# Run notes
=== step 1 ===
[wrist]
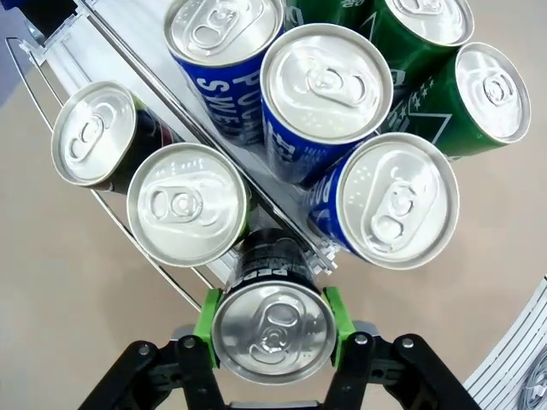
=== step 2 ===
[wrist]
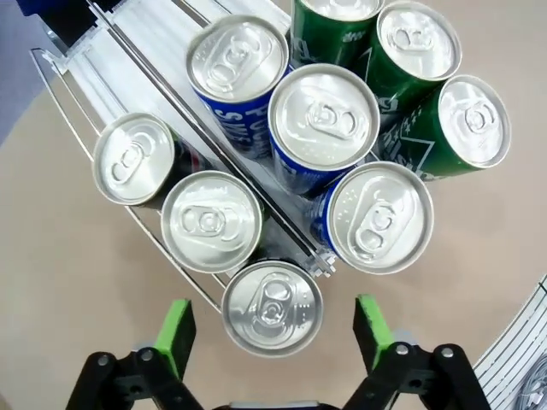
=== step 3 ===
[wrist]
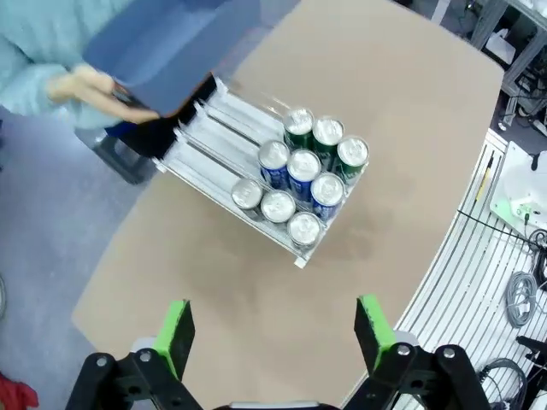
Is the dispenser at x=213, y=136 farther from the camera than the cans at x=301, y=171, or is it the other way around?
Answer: dispenser
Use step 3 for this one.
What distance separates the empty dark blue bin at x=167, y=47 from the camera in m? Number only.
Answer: 0.470
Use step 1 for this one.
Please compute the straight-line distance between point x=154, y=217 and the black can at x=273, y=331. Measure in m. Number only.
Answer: 0.069
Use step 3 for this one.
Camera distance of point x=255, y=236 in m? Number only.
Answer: 0.608
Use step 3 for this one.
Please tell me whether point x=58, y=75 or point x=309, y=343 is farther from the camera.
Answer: point x=309, y=343
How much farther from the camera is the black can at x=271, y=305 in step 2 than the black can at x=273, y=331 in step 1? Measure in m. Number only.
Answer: 0.041
